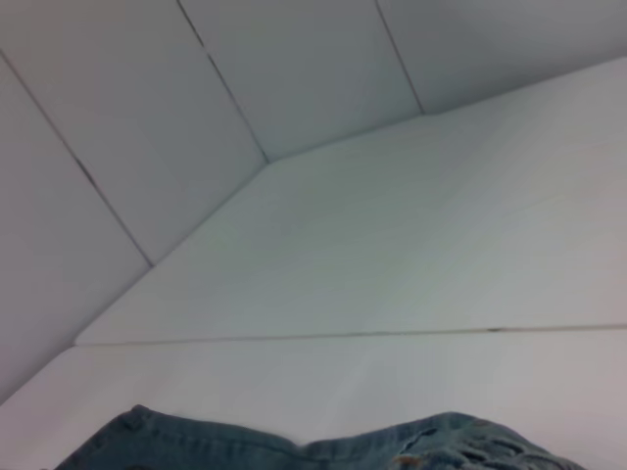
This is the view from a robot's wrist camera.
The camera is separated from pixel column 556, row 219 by 57.0 centimeters.
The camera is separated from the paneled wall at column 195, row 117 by 113.5 centimeters.
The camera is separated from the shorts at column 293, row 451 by 45.7 centimeters.
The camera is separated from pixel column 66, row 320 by 93.6 centimeters.
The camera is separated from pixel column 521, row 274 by 52.2 centimeters.
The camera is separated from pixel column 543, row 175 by 66.0 centimeters.
